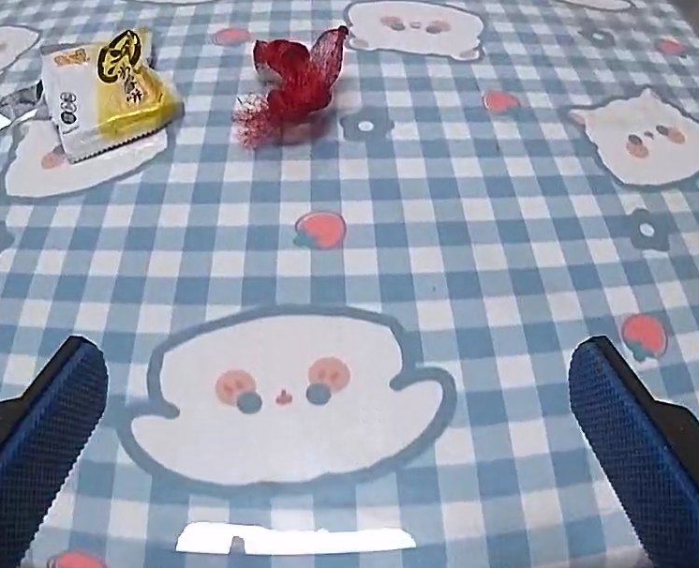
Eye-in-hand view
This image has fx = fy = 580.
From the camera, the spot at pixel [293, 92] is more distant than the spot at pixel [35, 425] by 21.2 cm.
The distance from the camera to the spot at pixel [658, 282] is 25.5 cm.
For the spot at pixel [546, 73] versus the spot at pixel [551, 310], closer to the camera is the spot at pixel [551, 310].
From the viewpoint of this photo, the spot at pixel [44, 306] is 24.1 cm away.
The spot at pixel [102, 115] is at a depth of 30.1 cm.
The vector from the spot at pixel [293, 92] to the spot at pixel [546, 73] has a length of 17.6 cm.
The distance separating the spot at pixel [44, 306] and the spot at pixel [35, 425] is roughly 18.5 cm.
